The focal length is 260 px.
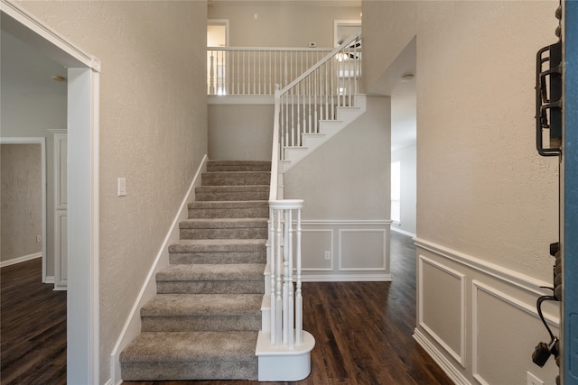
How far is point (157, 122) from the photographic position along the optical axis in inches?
92.7

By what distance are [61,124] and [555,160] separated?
4844mm

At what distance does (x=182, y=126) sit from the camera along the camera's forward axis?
9.90 feet

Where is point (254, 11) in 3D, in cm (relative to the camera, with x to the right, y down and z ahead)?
(-75, -392, 563)

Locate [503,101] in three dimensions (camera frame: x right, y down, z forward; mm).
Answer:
(1117, -475, 1355)

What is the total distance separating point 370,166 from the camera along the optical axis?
381 centimetres

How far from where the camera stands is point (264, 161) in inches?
163

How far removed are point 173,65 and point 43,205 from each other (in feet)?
9.34

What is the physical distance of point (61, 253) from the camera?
340 cm

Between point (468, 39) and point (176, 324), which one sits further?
point (176, 324)

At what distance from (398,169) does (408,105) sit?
4.86m

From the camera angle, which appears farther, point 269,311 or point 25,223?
point 25,223

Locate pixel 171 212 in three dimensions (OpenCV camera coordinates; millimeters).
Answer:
(-1209, 204, 2670)

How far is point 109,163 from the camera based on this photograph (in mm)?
1666

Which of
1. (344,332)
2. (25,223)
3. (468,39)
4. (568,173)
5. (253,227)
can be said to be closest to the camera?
(568,173)

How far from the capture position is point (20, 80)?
294cm

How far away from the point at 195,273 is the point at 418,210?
6.58 feet

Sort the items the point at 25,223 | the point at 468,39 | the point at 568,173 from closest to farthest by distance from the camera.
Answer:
the point at 568,173 → the point at 468,39 → the point at 25,223

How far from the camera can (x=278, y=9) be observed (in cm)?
564

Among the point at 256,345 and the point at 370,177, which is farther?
the point at 370,177

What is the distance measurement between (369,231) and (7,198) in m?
6.24

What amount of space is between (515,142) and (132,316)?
2.62m

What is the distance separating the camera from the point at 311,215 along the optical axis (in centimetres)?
380
